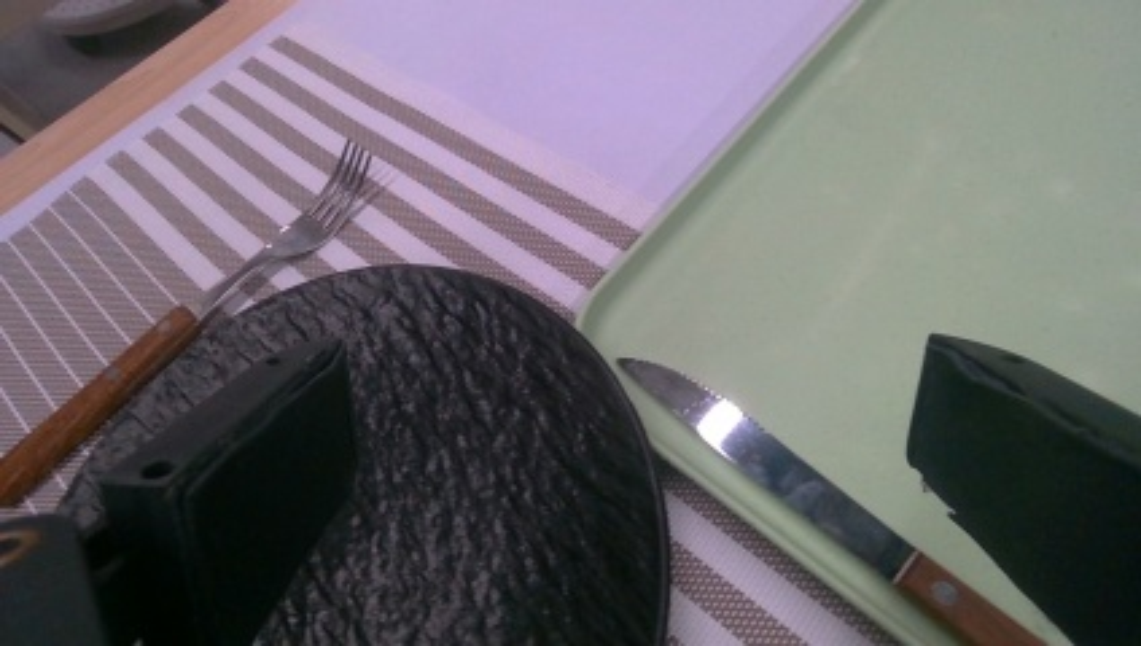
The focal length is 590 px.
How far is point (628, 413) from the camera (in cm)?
18.3
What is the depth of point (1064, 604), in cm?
6.6
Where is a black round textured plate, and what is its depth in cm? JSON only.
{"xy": [493, 545], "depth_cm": 18.3}
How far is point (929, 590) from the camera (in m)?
0.159
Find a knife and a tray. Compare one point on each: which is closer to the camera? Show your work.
Knife: pixel (730, 432), depth ≈ 19.4 cm
Tray: pixel (913, 208), depth ≈ 22.5 cm
Compare the depths: 19.4 < 22.5
Closer: knife
